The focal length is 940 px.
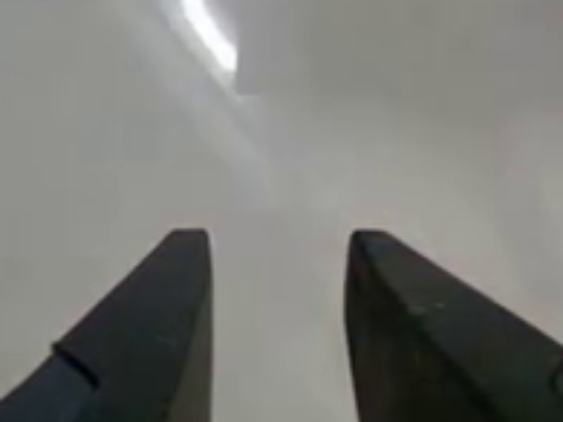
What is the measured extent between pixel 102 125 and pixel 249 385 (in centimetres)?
9.2

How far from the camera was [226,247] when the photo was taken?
0.933 feet

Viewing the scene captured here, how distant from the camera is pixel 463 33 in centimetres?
26.0

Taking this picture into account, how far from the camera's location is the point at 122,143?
0.918ft

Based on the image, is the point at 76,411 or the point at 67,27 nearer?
the point at 76,411

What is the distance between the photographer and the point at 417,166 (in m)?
0.271

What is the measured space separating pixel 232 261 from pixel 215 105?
47 mm

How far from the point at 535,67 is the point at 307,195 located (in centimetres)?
7.3

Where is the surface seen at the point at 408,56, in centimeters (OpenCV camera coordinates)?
(3.5, -4.3, 26.3)

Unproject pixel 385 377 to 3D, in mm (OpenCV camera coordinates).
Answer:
(10, 16, 94)

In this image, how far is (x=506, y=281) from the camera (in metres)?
0.276

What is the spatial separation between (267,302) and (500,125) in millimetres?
86

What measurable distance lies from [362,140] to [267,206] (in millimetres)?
34

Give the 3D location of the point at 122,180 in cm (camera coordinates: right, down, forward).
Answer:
(-4.9, -0.9, 28.3)

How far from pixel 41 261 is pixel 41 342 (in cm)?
2.7

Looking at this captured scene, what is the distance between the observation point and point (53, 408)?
6.7 centimetres

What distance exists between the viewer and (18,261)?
29.4 centimetres

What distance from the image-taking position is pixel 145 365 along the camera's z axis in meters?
0.074

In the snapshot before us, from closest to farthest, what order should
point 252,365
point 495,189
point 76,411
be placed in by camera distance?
point 76,411 < point 495,189 < point 252,365

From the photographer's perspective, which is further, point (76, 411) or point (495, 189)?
point (495, 189)

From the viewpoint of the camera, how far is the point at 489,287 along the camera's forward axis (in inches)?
10.93

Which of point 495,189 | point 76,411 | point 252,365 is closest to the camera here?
point 76,411
